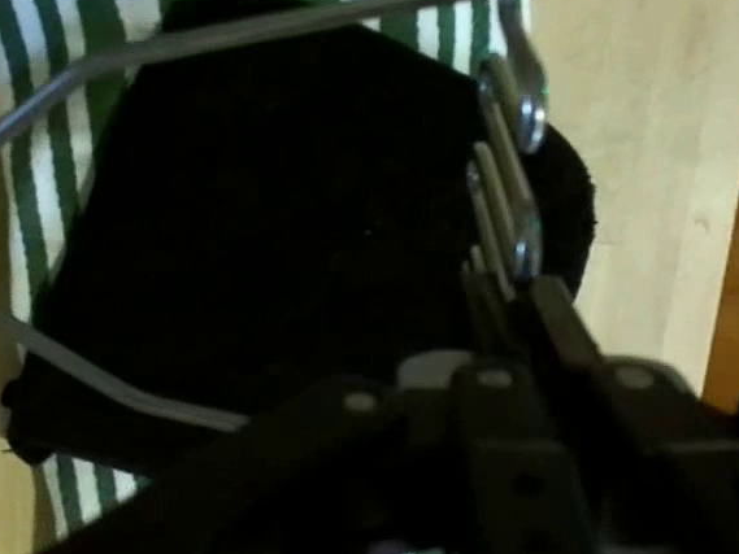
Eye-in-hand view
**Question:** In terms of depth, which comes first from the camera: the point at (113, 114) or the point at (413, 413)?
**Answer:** point at (413, 413)

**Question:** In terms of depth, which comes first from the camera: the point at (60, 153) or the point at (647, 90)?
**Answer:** point at (60, 153)

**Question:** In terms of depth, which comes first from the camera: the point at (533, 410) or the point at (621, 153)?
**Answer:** point at (533, 410)

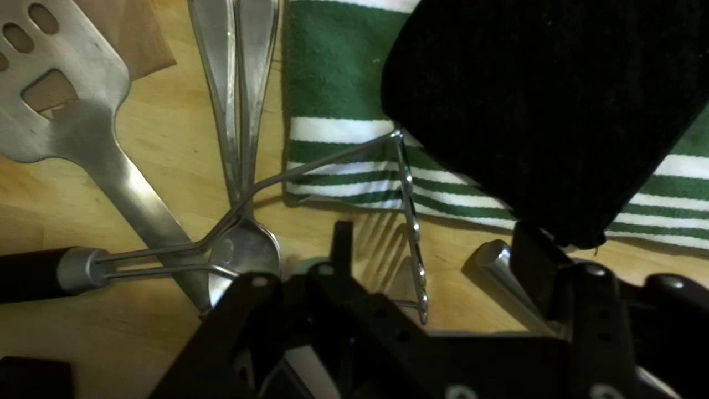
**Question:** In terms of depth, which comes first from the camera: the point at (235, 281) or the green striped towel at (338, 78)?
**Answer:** point at (235, 281)

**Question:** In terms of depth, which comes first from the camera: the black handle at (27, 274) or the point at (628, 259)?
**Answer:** black handle at (27, 274)

